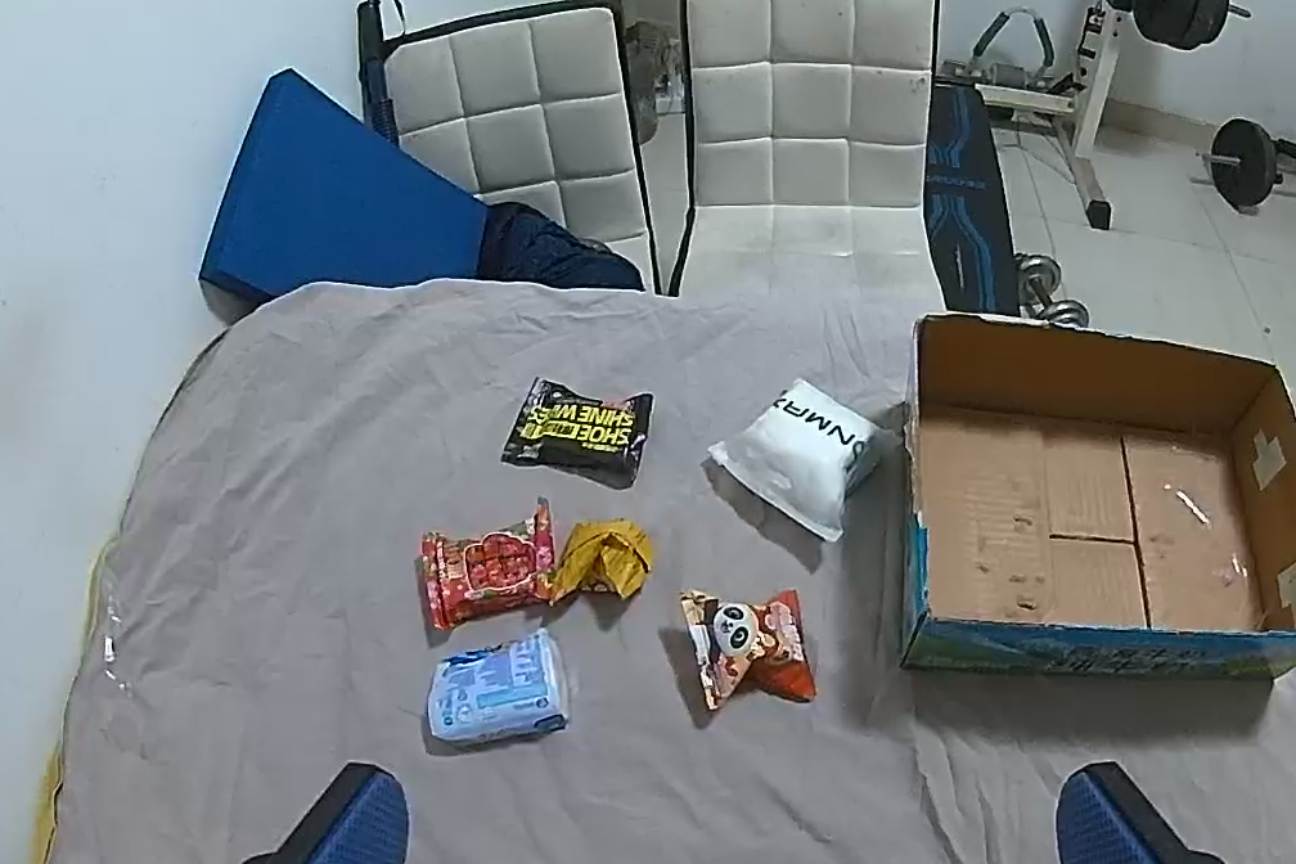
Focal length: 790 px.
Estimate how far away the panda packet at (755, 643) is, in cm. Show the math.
Physical size ~ 7.6 cm
Edges: (697, 655), (802, 635)
Size in pixels = sqrt((802 - 697)**2 + (655 - 635)**2) = 107 px
Depth = focal length * physical size / size in pixels = 790 * 7.6 / 107 = 56.1 cm
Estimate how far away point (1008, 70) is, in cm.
198.1
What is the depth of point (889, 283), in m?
1.186
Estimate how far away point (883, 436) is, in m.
0.614
